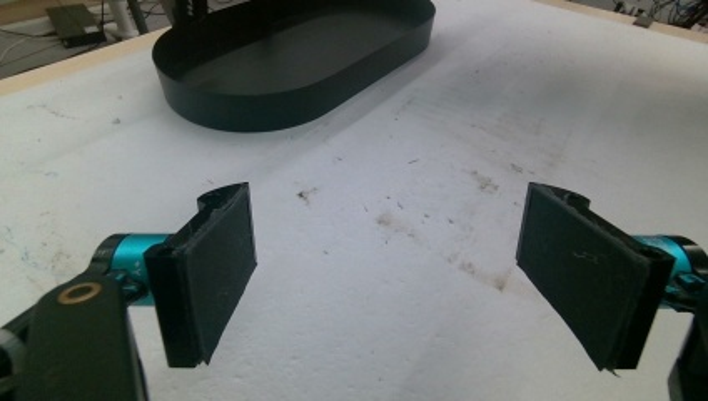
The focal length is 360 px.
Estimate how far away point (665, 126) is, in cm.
29.9
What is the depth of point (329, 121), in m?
0.276
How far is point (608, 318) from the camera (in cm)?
7.3
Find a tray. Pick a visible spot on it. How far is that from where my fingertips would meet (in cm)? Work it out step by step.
Where the fingertips would meet: at (387, 221), depth ≈ 11.2 cm
Tray: at (264, 62), depth ≈ 33.2 cm
Forward = object depth − fingertip depth = 33.2 − 11.2 = 22.0 cm
Right of the fingertips ≈ -9.1 cm
Down from the fingertips ≈ -13.2 cm
Total distance = √(forward² + right² + down²) = √(22.0² + (-9.1)² + (-13.2)²) = 27.2 cm
